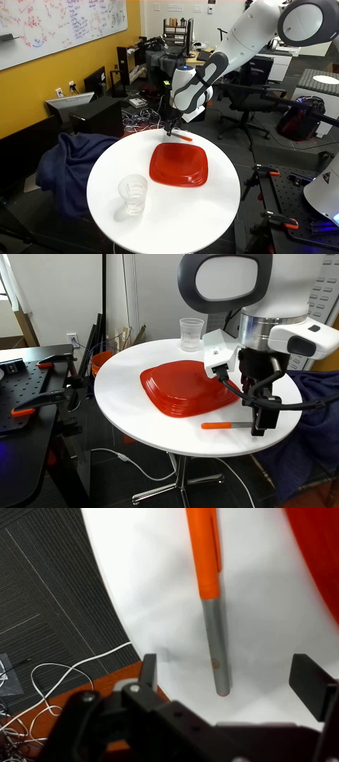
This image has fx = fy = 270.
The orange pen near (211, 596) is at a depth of 172 millimetres.
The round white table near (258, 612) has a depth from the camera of 186 millimetres.
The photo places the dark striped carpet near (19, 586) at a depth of 905 millimetres.
